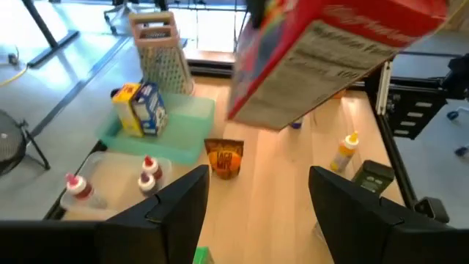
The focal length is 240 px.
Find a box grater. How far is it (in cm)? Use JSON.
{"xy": [163, 62], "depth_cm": 65.5}
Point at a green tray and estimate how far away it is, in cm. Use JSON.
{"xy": [186, 120], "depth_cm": 67.2}
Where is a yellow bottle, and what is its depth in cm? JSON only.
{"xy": [347, 147], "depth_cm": 50.3}
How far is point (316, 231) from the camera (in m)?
0.46
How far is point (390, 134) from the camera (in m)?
0.64
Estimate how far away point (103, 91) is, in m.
2.12
